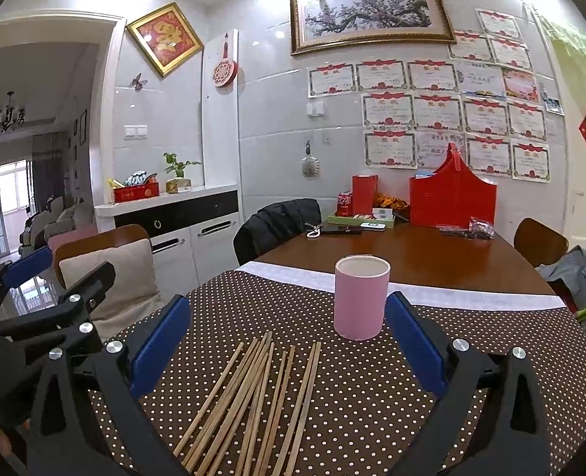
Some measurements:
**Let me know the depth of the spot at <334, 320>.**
37.1 centimeters, roughly.

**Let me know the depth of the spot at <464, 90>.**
80.8 centimeters, roughly.

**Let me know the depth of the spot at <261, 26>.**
117.7 centimeters, roughly.

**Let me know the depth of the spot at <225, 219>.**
151.9 centimeters, roughly.

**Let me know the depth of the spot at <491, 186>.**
74.7 centimeters, roughly.

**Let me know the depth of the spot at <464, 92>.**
81.4 centimeters, roughly.

